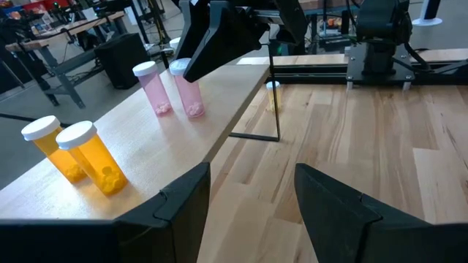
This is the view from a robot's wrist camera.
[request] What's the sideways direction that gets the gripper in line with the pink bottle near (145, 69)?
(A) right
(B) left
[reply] (B) left
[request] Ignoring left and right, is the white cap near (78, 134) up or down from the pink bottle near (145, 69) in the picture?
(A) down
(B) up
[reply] (A) down
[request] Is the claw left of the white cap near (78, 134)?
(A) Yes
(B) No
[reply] (B) No
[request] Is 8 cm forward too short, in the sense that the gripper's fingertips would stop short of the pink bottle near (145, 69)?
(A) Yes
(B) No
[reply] (A) Yes
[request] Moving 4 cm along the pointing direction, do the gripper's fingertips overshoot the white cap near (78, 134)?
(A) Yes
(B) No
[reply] (B) No
